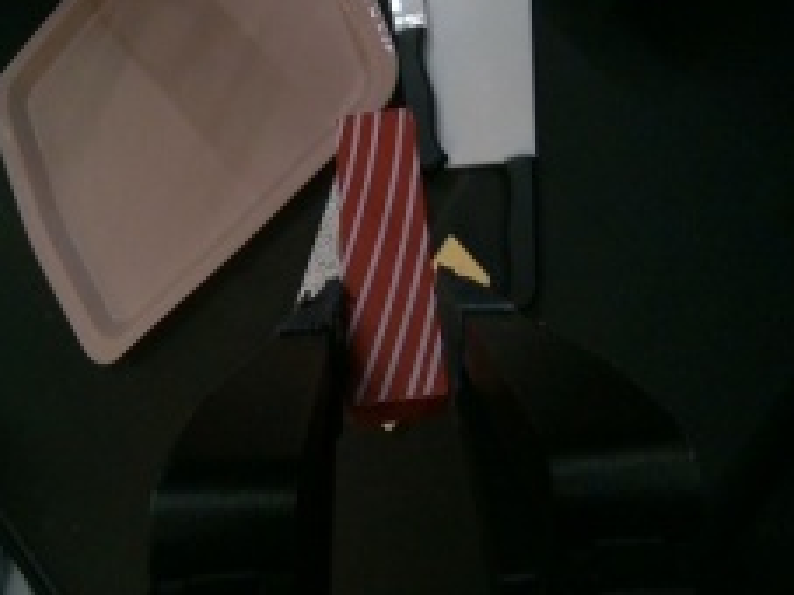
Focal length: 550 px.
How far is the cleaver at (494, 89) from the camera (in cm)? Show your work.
Real size ≈ 4.4 cm
Endpoints: (436, 91), (534, 88)
Apparent size = √((534 − 436)² + (91 − 88)²) = 98 px
Distance = focal length × real size ÷ apparent size = 550 × 4.4 ÷ 98 = 24.7 cm
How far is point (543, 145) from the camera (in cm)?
24.7
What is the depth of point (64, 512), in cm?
31.5
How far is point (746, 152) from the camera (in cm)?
22.5
